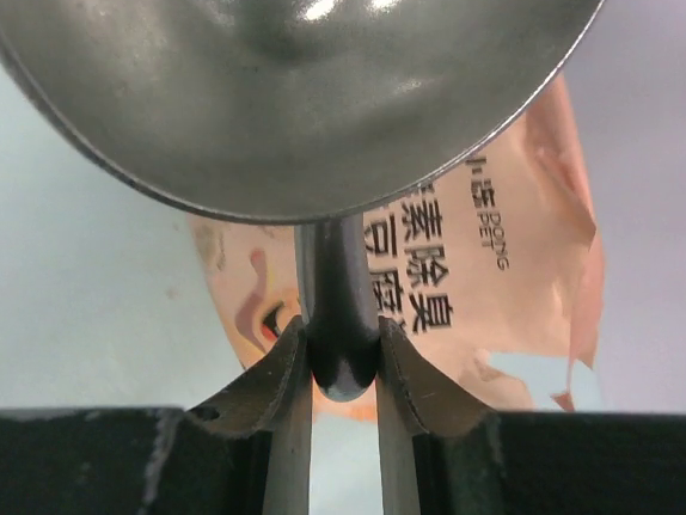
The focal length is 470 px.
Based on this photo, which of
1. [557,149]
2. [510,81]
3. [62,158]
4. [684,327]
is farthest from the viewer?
[684,327]

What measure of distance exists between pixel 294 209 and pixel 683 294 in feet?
1.860

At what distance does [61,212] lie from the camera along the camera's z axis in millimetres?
358

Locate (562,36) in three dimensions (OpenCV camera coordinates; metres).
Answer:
(0.038, -0.038, 0.080)

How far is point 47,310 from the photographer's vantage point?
1.170 ft

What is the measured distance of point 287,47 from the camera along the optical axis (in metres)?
0.104

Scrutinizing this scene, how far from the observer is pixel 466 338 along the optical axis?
262 millimetres

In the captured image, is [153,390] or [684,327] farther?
[684,327]

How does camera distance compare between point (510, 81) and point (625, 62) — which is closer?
point (510, 81)

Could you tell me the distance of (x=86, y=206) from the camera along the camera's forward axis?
36.5 cm

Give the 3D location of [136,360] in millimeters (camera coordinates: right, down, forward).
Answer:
(-171, 85, 385)

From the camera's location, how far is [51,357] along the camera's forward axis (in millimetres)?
359

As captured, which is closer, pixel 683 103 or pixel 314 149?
pixel 314 149

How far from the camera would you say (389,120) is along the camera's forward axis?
9.7 cm

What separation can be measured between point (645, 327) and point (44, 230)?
0.635 meters

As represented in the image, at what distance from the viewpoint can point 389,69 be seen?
0.101 m

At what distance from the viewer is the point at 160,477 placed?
0.031 metres

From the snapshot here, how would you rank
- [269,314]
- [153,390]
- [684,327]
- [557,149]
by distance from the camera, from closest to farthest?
[557,149] < [269,314] < [153,390] < [684,327]

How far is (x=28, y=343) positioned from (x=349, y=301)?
1.129 feet

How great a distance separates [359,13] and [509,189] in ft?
0.492

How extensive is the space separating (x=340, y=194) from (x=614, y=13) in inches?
20.54

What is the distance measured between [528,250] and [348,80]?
165mm

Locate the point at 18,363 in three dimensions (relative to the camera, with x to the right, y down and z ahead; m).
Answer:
(-0.245, 0.080, 0.350)
